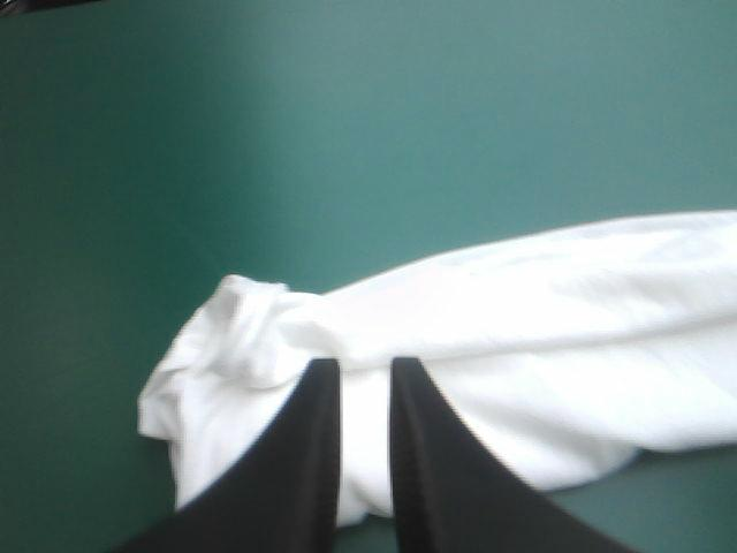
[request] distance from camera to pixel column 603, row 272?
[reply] roughly 32.9 centimetres
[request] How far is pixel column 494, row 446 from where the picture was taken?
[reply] roughly 28.2 centimetres
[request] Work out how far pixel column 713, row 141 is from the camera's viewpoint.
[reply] roughly 37.6 centimetres
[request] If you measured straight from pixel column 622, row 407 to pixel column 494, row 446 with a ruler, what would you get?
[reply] roughly 6.8 centimetres
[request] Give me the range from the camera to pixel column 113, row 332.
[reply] roughly 32.5 centimetres
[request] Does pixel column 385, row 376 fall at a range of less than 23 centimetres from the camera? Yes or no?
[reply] no
